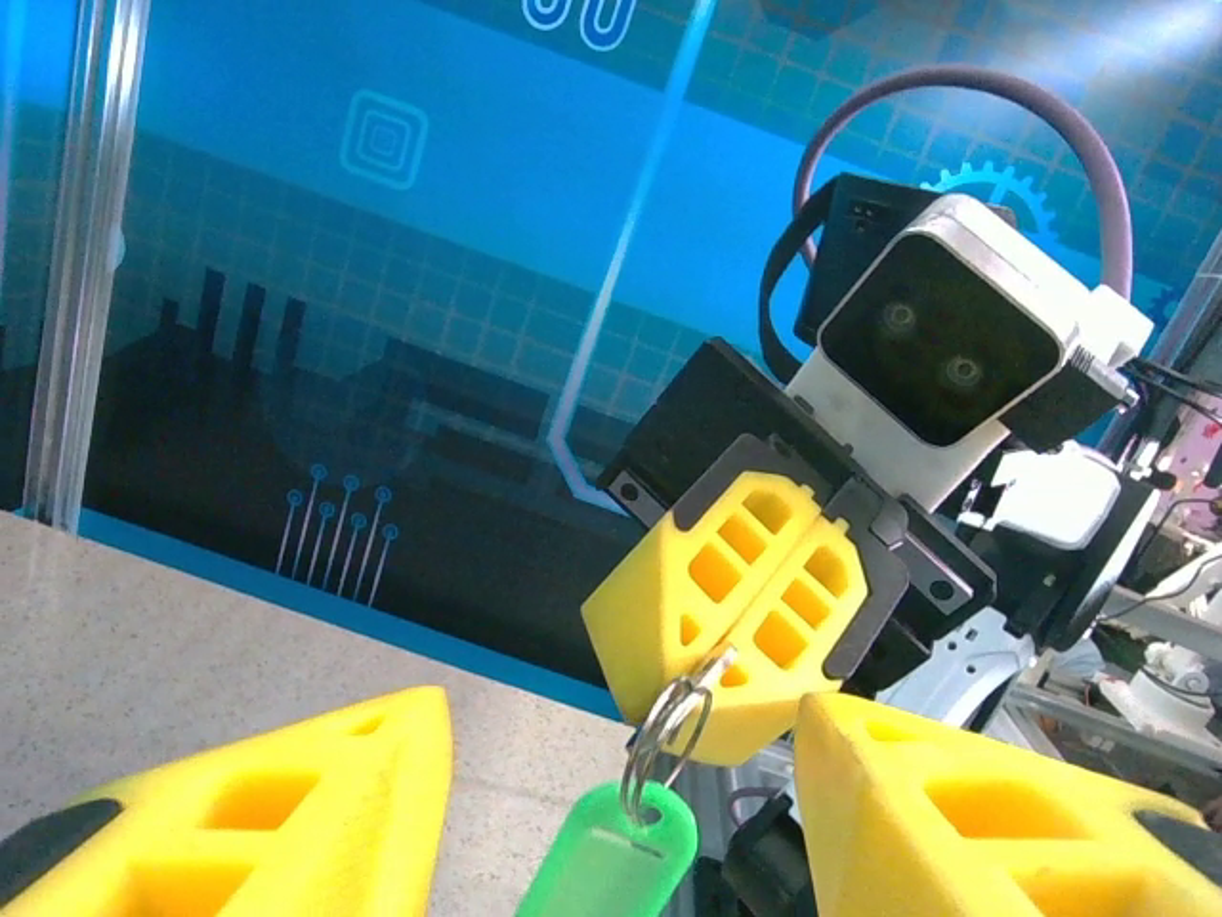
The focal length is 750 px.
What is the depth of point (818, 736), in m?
0.084
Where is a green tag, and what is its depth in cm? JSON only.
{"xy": [608, 868], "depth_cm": 11.6}
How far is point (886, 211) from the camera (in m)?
0.232
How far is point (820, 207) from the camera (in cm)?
25.6
